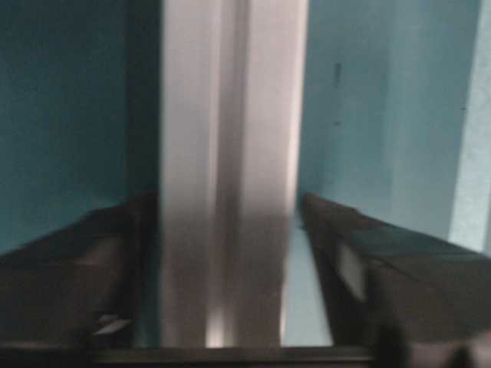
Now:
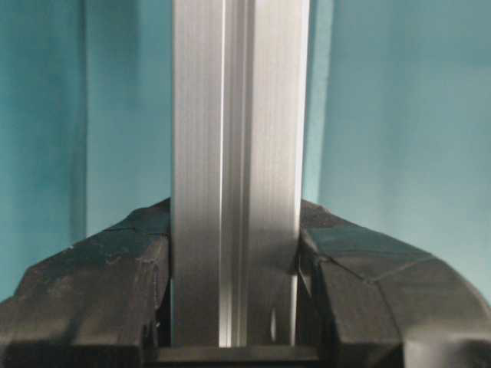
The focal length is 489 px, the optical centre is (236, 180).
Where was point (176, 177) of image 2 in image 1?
moved
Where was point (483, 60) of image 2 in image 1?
out of view
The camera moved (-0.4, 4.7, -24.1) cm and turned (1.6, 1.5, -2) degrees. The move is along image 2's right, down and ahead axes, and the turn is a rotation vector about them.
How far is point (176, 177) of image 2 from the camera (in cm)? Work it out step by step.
In image 1: it moved, so can't triangulate
Depth ≈ 10.9 cm
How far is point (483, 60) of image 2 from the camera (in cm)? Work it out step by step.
In image 1: out of view, so can't triangulate
Depth ≈ 36.2 cm
